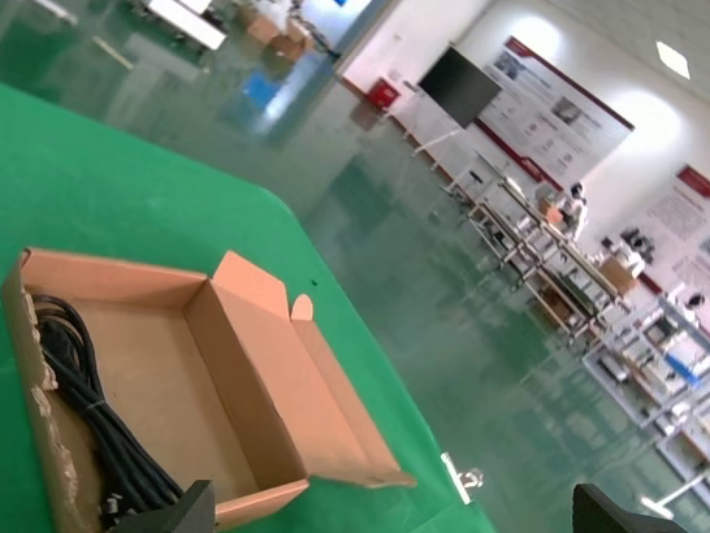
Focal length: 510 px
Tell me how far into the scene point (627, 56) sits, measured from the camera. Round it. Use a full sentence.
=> The camera sees point (627, 56) at a depth of 562 centimeters.
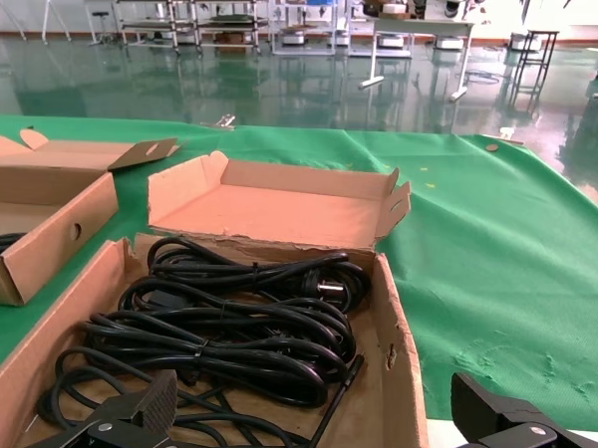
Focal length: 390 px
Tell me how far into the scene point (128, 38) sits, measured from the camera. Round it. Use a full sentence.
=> The camera sees point (128, 38) at a depth of 540 centimeters.
